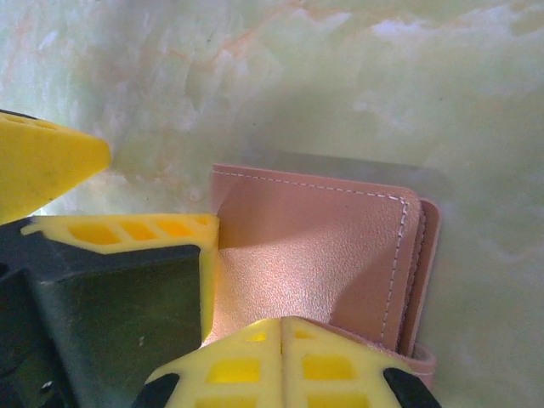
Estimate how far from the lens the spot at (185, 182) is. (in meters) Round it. 0.15
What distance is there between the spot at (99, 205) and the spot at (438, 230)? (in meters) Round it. 0.18
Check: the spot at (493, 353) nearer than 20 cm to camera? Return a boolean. true
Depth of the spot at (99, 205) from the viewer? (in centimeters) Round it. 19
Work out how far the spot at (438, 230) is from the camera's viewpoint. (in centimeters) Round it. 9
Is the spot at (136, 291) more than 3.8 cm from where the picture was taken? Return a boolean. true
